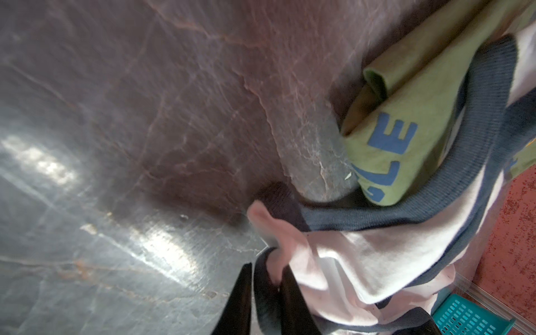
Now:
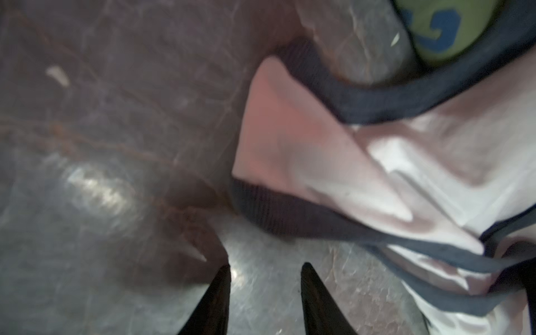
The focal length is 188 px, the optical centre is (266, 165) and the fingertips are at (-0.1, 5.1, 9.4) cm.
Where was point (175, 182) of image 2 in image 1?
[168, 284]
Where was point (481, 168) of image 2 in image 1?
[377, 284]
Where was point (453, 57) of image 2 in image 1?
[378, 206]
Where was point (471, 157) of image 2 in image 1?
[373, 275]
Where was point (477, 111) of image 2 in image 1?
[382, 248]
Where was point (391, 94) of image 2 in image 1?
[338, 214]
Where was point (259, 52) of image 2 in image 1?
[250, 195]
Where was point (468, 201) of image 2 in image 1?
[367, 300]
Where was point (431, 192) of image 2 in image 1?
[350, 280]
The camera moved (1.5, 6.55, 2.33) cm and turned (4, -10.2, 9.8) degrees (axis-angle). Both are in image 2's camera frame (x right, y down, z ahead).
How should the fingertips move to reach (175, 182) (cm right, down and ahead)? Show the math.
Match in image 1: (168, 284)
Lens distortion: small, but non-square pixels can throw off triangulation
Depth: about 7.8 cm
Right of the camera = (x - centre x) * depth / focal length = (175 - 266) * 7.8 / 188 = -3.8 cm
Down from the camera = (y - centre y) * depth / focal length = (182 - 165) * 7.8 / 188 = 0.7 cm
Offset = (right, down, depth) - fingertips = (-3.8, 0.7, 7.8) - (-0.1, 5.1, 9.4) = (-3.7, -4.4, -1.6) cm
Between the fingers? no
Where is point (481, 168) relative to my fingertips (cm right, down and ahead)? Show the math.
Match in image 1: (377, 284)
Lens distortion: small, but non-square pixels can throw off triangulation
Depth: about 8.5 cm
Right of the camera = (x - centre x) * depth / focal length = (481 - 266) * 8.5 / 188 = 9.7 cm
Down from the camera = (y - centre y) * depth / focal length = (168 - 165) * 8.5 / 188 = 0.1 cm
Offset = (right, down, depth) - fingertips = (9.7, 0.1, 8.5) - (-0.1, 5.1, 9.4) = (9.8, -5.0, -0.9) cm
Between the fingers? no
